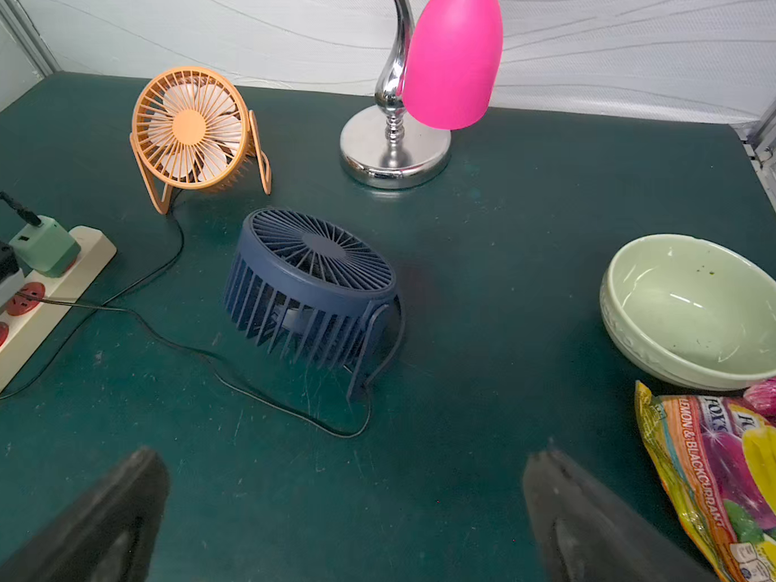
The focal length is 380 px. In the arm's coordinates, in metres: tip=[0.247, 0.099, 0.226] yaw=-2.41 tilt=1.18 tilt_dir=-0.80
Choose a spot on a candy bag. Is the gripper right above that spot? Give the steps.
Candy bag: at (761, 460)
Where the gripper would land: (368, 560)
Error right in the image ≈ 0.230 m
Error up in the image ≈ 0.039 m
Image right, in the arm's axes = (cos(yaw), sin(yaw)) = (cos(-2.41), sin(-2.41)) = (-0.744, -0.668)
Image up, in the arm's axes = (-sin(yaw), cos(yaw)) = (0.668, -0.744)
Move = error right × image right + error up × image up = 0.230 × (-0.744, -0.668) + 0.039 × (0.668, -0.744) = (-0.145, -0.183) m
Target = tip + move = (0.247, 0.099) + (-0.145, -0.183) = (0.102, -0.084) m
Distance to move = √((-0.145)² + (-0.183)²) = 0.233 m
Lined up (within 0.02 m)? 0.233 ≥ 0.02, so no
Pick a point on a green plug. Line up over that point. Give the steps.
Green plug: at (45, 246)
Where the gripper would land: (368, 560)
Error right in the image ≈ -0.309 m
Error up in the image ≈ 0.225 m
Image right, in the arm's axes = (cos(yaw), sin(yaw)) = (cos(-2.41), sin(-2.41)) = (-0.744, -0.668)
Image up, in the arm's axes = (-sin(yaw), cos(yaw)) = (0.668, -0.744)
Move = error right × image right + error up × image up = -0.309 × (-0.744, -0.668) + 0.225 × (0.668, -0.744) = (0.380, 0.039) m
Target = tip + move = (0.247, 0.099) + (0.380, 0.039) = (0.627, 0.138) m
Distance to move = √(0.380² + 0.039²) = 0.382 m
Already lined up (within 0.02 m)? 0.382 ≥ 0.02, so no
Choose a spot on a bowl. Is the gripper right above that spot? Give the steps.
Bowl: at (700, 319)
Where the gripper would land: (368, 560)
Error right in the image ≈ 0.280 m
Error up in the image ≈ 0.149 m
Image right, in the arm's axes = (cos(yaw), sin(yaw)) = (cos(-2.41), sin(-2.41)) = (-0.744, -0.668)
Image up, in the arm's axes = (-sin(yaw), cos(yaw)) = (0.668, -0.744)
Move = error right × image right + error up × image up = 0.280 × (-0.744, -0.668) + 0.149 × (0.668, -0.744) = (-0.109, -0.298) m
Target = tip + move = (0.247, 0.099) + (-0.109, -0.298) = (0.138, -0.199) m
Distance to move = √((-0.109)² + (-0.298)²) = 0.317 m
Lined up (within 0.02 m)? 0.317 ≥ 0.02, so no
